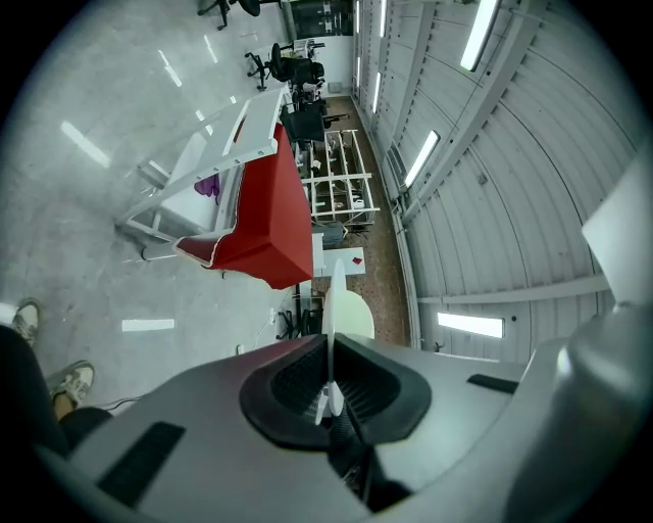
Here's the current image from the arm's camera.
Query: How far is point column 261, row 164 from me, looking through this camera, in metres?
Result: 0.46 m.
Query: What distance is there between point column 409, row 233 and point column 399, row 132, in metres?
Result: 2.42 m.
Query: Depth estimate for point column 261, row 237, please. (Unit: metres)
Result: 0.40 m.
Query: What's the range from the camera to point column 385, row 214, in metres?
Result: 3.58 m.
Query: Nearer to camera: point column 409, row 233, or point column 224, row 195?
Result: Point column 224, row 195.
